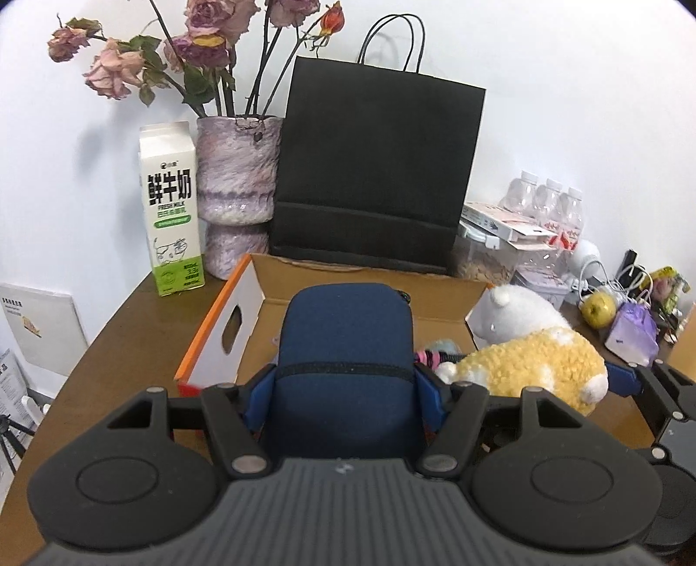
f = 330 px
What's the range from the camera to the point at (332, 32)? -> The camera is separated from the point at (332, 32) by 0.226 m.
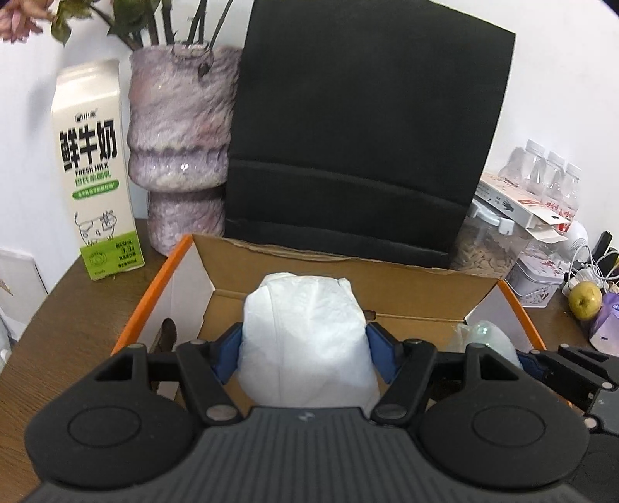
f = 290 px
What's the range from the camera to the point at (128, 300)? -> The camera is separated from the point at (128, 300) by 0.258 m.
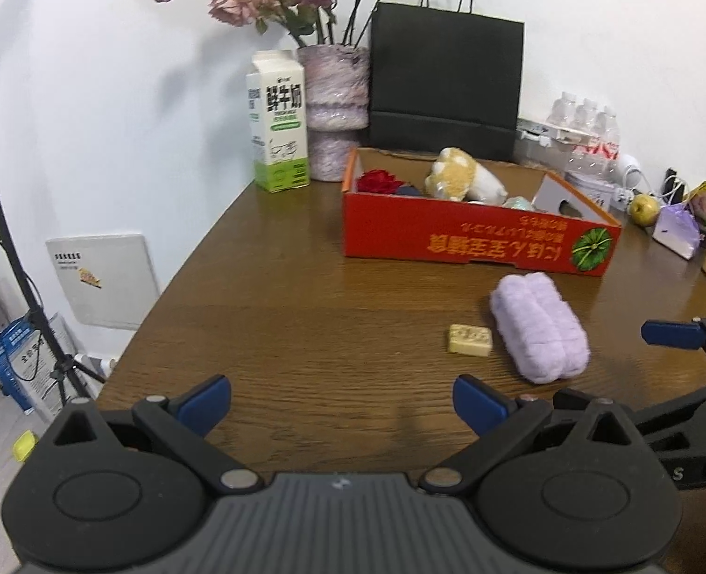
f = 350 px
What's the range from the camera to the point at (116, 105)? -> The camera is separated from the point at (116, 105) by 0.580 m.
